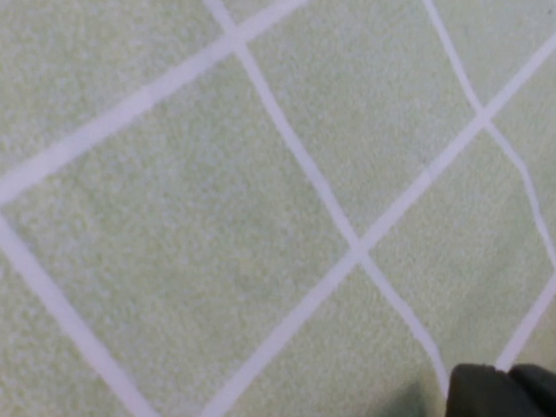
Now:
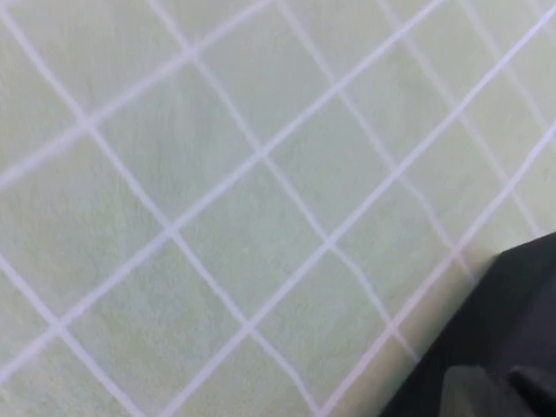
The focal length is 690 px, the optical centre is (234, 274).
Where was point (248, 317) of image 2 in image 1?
[359, 233]
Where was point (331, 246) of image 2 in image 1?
[487, 124]
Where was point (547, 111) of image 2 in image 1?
out of view
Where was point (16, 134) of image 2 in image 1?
out of view
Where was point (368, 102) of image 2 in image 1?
out of view
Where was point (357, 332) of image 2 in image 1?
[517, 278]
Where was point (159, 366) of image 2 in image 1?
[202, 313]
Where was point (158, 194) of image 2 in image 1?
out of view
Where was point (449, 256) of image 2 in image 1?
out of view
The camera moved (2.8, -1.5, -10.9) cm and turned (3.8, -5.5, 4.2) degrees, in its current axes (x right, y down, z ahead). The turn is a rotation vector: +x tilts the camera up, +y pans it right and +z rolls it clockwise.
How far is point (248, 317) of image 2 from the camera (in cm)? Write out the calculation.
Same point in image 1: (359, 233)
Lens distortion: small
With the camera's turn undone = (359, 233) rotated by (-3.8, 5.5, -4.2) degrees = (427, 267)
Shift in x = 427 − 248 = 179 px
Pixels from centre = 427 − 234 = 193 px
Depth = (focal length × move right − pixels from centre × move ahead) ÷ shift = (690 × 2.8 − 193 × (-10.9)) ÷ 179 = (1932 − (-2103.7)) ÷ 179 = 4035.7 ÷ 179 = 22.5 cm
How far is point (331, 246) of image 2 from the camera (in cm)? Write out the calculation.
Same point in image 1: (487, 124)
Lens distortion: small
With the camera's turn undone = (487, 124) rotated by (-3.8, 5.5, -4.2) degrees = (551, 145)
Shift in x = 551 − 331 = 220 px
Pixels from centre = 551 − 234 = 317 px
Depth = (focal length × move right − pixels from centre × move ahead) ÷ shift = (690 × 2.8 − 317 × (-10.9)) ÷ 220 = (1932 − (-3455.3)) ÷ 220 = 5387.3 ÷ 220 = 24.5 cm
